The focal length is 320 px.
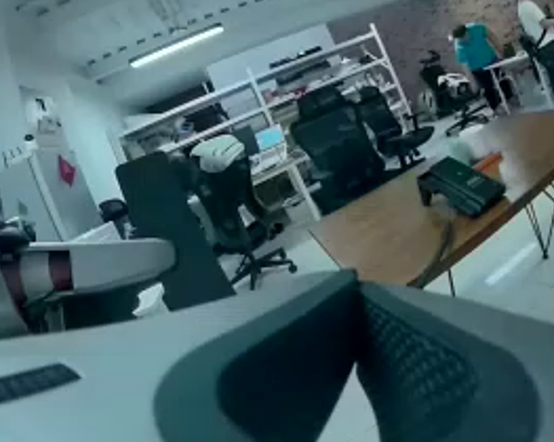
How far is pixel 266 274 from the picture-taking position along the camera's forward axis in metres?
2.531

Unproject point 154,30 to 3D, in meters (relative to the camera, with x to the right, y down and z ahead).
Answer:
(-1.602, -2.180, 3.402)

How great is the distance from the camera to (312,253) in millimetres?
2573

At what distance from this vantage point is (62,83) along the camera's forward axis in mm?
2631

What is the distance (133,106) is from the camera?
4375 millimetres

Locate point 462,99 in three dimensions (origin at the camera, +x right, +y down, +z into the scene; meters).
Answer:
(2.176, -1.347, 3.127)

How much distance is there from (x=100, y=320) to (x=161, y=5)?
11.961ft

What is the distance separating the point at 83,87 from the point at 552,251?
442.9 centimetres

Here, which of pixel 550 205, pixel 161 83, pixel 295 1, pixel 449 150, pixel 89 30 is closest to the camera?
pixel 449 150

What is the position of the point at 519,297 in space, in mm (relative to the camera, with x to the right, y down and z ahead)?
(947, 379, 1104)

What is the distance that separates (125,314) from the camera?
0.703 ft

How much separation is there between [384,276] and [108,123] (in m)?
4.210

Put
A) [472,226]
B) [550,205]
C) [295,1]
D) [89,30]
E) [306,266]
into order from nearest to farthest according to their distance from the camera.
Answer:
[472,226], [550,205], [306,266], [89,30], [295,1]

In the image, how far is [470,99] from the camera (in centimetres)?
309.6

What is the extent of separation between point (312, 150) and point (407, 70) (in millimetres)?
3490

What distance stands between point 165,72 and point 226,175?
2577mm

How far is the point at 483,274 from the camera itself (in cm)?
134.0

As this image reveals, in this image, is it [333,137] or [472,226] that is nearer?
[472,226]

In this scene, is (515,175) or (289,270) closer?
(515,175)

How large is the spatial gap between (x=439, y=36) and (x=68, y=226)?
5.350 metres

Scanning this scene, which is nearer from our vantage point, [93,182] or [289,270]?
[289,270]

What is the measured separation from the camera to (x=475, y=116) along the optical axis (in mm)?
3330

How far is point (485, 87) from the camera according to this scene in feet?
9.900
